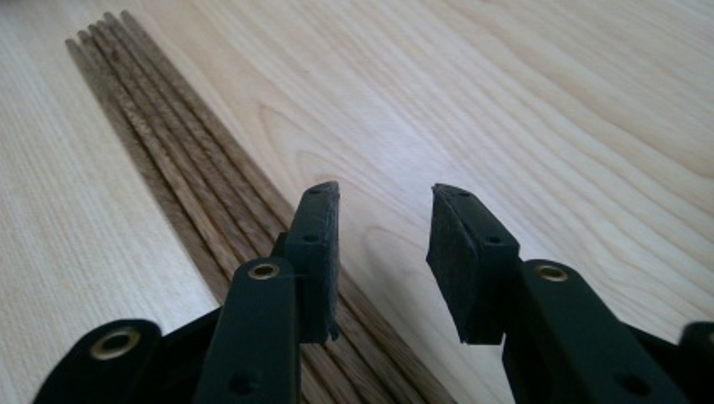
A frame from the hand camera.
**distance from the wooden sticks located at <209, 194> to point <477, 249>, in centimeters?**
11.0 cm

**distance from point <644, 182> to point <608, 216>, in centimeters?**
2.3 cm

**distance from point <408, 160> to point <73, 317>, in centimeters?**
13.7 cm

**distance from point <556, 24> to point <298, 241>, in centimeters?**
18.4 cm

**What's the camera depth reading for the wooden sticks located at <209, 194>, in centimeters?**
14.5 cm

**For point <298, 241> and point <644, 182>, whose distance to the camera is larger?**
Point <644, 182>

**What's the camera-distance offset of point <73, 317> beyond point <477, 249>, in centimeters?**
5.7 cm

**Is the distance from the camera to point <608, 216> smaller than the distance from the camera to point <556, 24>? True or false?**
True

